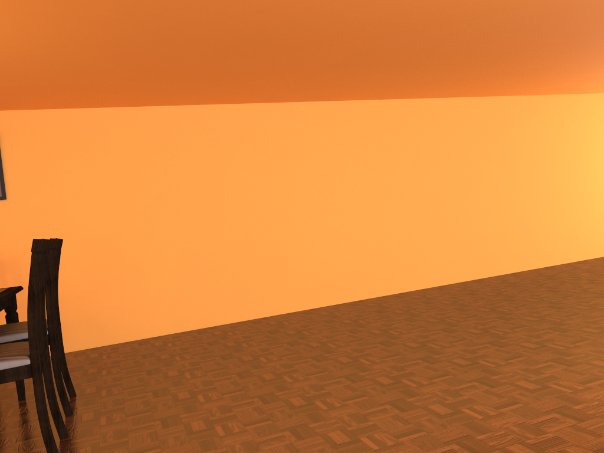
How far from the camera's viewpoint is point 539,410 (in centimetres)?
186

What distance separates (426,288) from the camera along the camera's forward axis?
471cm

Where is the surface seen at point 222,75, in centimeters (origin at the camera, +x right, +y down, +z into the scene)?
(-50, -96, 330)

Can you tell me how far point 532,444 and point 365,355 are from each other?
124cm

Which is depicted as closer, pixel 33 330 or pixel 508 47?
pixel 33 330

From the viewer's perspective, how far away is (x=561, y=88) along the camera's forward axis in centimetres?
499

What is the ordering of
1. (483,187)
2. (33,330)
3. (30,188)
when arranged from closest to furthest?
1. (33,330)
2. (30,188)
3. (483,187)

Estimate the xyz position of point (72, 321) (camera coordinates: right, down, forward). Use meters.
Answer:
(-1.62, 0.67, 3.70)

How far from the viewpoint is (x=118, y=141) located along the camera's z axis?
151 inches

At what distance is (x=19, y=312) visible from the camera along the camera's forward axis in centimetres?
358

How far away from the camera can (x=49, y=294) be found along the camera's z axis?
2345 mm

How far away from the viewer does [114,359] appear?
332 centimetres

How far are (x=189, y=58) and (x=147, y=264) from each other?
1.65m

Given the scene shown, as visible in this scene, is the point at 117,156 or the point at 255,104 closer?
the point at 117,156

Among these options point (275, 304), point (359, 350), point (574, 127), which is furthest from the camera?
point (574, 127)

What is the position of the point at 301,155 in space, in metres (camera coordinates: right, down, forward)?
(0.00, -0.59, 4.33)

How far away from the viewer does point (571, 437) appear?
1627mm

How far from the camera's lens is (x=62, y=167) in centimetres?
370

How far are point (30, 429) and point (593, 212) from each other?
5381mm

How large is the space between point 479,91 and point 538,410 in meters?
3.48

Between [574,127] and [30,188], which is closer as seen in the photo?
[30,188]

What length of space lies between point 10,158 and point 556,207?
4877mm

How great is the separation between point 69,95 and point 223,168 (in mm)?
1207
